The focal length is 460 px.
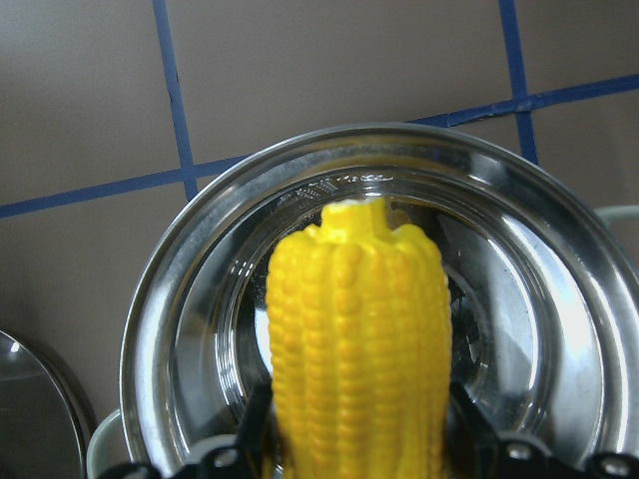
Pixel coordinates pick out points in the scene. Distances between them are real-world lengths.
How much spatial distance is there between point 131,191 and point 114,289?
78mm

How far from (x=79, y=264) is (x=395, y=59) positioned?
285mm

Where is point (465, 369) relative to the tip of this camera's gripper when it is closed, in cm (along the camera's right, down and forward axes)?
(7.5, 2.2, 12.4)

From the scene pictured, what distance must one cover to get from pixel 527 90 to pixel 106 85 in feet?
1.009

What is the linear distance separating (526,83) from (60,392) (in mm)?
414

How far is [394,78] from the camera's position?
0.323 meters

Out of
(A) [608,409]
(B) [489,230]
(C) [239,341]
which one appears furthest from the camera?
(C) [239,341]

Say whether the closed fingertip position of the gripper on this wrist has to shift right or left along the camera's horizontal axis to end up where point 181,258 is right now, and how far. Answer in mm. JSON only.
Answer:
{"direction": "left", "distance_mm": 79}

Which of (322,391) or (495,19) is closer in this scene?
(322,391)

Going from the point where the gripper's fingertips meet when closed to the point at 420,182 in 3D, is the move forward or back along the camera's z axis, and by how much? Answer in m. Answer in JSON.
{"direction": "forward", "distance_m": 0.060}

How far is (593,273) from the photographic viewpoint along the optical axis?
194mm

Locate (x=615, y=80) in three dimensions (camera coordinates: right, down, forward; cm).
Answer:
(19.2, -10.4, 30.4)

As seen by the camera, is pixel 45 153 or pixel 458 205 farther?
pixel 45 153

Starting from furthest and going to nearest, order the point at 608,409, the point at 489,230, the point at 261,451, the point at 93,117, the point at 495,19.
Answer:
the point at 93,117, the point at 495,19, the point at 489,230, the point at 608,409, the point at 261,451

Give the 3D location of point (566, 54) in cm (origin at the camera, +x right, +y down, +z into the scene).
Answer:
(16.1, -12.2, 30.8)

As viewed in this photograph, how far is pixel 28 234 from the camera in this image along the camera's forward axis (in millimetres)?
365

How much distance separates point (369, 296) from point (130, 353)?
14.3 cm

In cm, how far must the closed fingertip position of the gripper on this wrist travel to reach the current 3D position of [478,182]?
11.2

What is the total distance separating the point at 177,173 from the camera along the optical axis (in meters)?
0.347

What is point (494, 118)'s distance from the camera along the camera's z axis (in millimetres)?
316

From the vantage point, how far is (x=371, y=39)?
0.325 m

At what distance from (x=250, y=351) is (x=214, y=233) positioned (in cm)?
9.9

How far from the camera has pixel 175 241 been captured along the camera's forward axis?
215 mm

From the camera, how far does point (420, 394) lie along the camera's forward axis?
0.133 metres

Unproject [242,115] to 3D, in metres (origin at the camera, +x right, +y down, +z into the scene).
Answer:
(-0.061, -0.089, 0.339)

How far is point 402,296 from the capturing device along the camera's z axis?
13.0 centimetres
